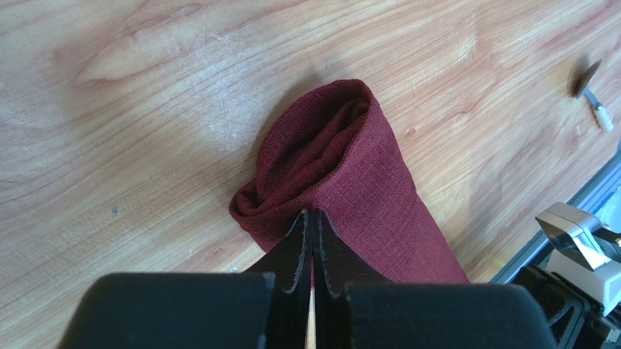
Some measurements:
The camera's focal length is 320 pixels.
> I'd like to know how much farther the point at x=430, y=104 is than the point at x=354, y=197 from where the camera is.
around 4.2 centimetres
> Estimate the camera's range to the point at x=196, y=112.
around 12.5 centimetres
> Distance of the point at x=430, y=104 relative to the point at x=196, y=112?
around 14.4 centimetres
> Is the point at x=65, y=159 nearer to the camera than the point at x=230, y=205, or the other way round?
the point at x=65, y=159
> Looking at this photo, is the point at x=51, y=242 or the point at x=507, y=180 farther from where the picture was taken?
the point at x=507, y=180
